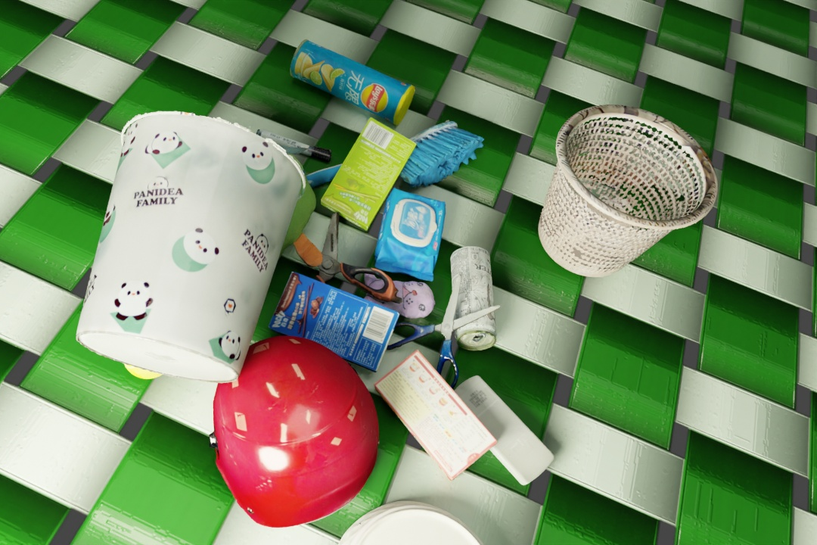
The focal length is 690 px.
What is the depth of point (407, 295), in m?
0.977
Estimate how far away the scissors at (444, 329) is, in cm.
94.7
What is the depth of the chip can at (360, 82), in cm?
120.4
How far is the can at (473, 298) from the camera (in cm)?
100.0
